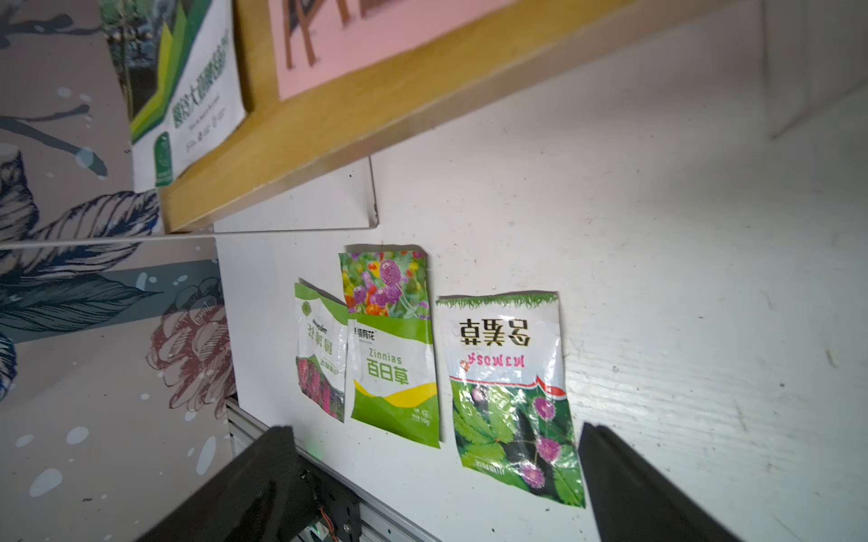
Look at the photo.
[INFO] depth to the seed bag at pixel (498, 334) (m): 0.240
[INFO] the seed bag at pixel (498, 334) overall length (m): 0.147
